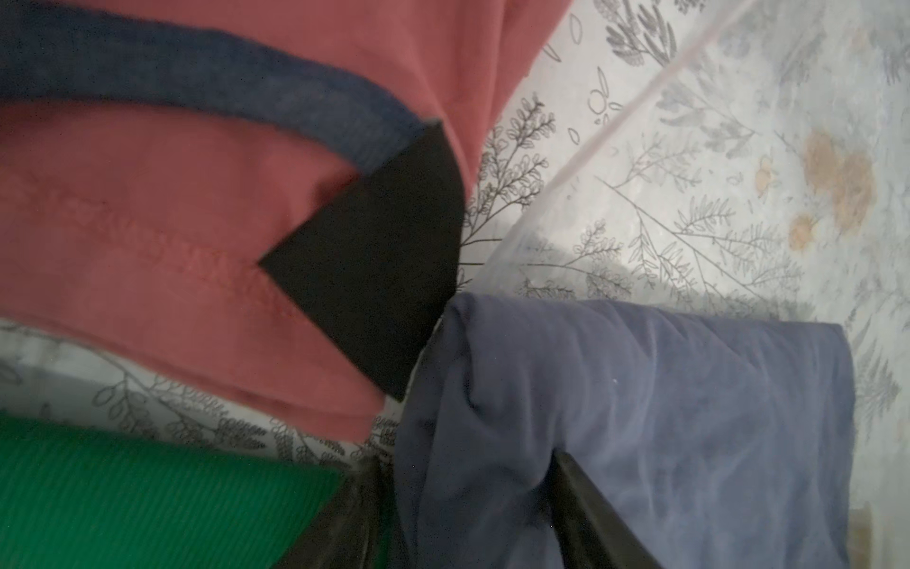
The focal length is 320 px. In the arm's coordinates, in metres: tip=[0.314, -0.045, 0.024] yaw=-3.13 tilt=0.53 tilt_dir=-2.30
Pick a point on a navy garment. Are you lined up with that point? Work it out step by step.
Navy garment: pixel (699, 413)
Going straight down, the gripper lands at: (443, 439)
Offset right in the picture ≈ 0.094 m
Offset up in the picture ≈ 0.003 m
Picture right, in the arm's axes = (cos(yaw), sin(yaw)) = (cos(-3.13), sin(-3.13)) = (-1.000, -0.012)
Picture up, in the arm's axes = (-sin(yaw), cos(yaw)) = (0.012, -1.000)
Move = offset right · picture right + offset up · picture up = 0.094 · (-1.000, -0.012) + 0.003 · (0.012, -1.000) = (-0.094, -0.004) m
New position = tip + move = (0.314, -0.045) + (-0.094, -0.004) = (0.220, -0.049) m
Distance to move = √((-0.094)² + (-0.004)²) = 0.094 m
Lined up (within 0.02 m)? 0.094 ≥ 0.02, so no
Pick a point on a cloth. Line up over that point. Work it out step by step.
Cloth: pixel (187, 190)
Going straight down, the gripper lands at: (443, 439)
Offset right in the picture ≈ -0.059 m
Offset up in the picture ≈ 0.071 m
Picture right, in the arm's axes = (cos(yaw), sin(yaw)) = (cos(-3.13), sin(-3.13)) = (-1.000, -0.012)
Picture up, in the arm's axes = (-sin(yaw), cos(yaw)) = (0.012, -1.000)
Move = offset right · picture right + offset up · picture up = -0.059 · (-1.000, -0.012) + 0.071 · (0.012, -1.000) = (0.060, -0.070) m
New position = tip + move = (0.314, -0.045) + (0.060, -0.070) = (0.374, -0.115) m
Distance to move = √(0.060² + (-0.070)²) = 0.092 m
Lined up before the move (within 0.02 m)? 0.092 ≥ 0.02, so no
